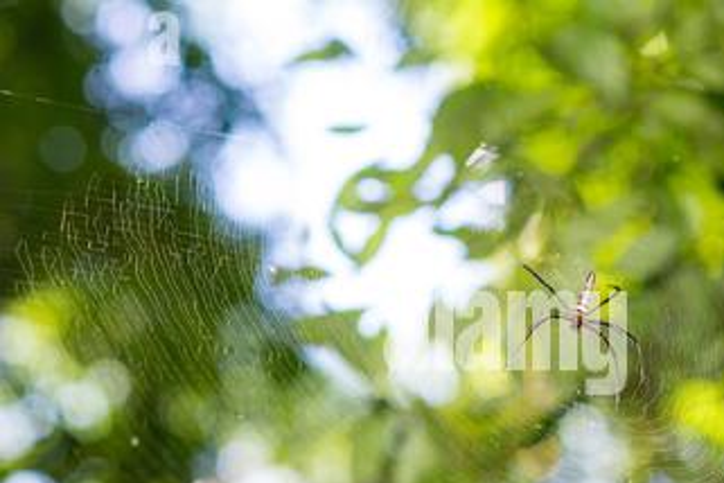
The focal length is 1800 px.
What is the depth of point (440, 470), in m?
1.42
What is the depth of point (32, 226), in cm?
144.2
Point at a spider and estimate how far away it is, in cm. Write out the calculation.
Location: (580, 312)
Edges: (522, 265), (639, 341)
Size in the image = √((639 − 522)² + (341 − 265)²) = 140 px
True size ≈ 11.1 cm
Distance = focal length × true size / size in the image = 1800 × 11.1 / 140 = 142.7 cm
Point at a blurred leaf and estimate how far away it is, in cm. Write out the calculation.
Location: (346, 341)
Edges: (298, 319), (384, 364)
Size in the image = √((384 − 298)² + (364 − 319)²) = 97 px
True size ≈ 7.7 cm
Distance = focal length × true size / size in the image = 1800 × 7.7 / 97 = 142.9 cm
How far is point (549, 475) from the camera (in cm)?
143.8
